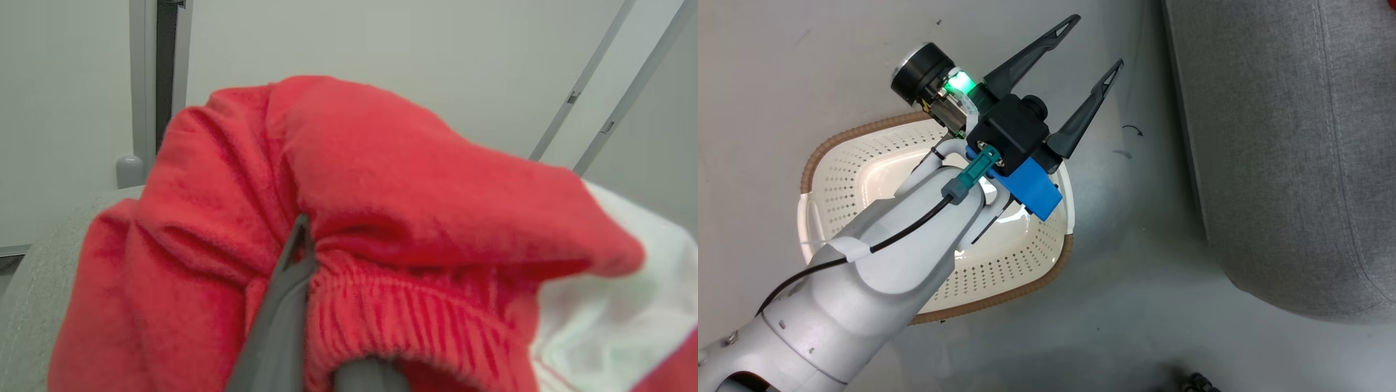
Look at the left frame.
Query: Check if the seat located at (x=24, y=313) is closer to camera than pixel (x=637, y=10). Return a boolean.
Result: true
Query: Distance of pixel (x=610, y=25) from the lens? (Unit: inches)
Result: 37.0 in
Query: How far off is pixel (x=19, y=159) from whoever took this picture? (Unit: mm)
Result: 403 mm
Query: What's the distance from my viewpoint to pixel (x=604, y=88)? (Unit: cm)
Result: 96.1 cm
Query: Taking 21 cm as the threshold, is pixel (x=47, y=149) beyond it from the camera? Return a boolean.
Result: true
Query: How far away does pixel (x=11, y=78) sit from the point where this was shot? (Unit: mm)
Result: 355 mm
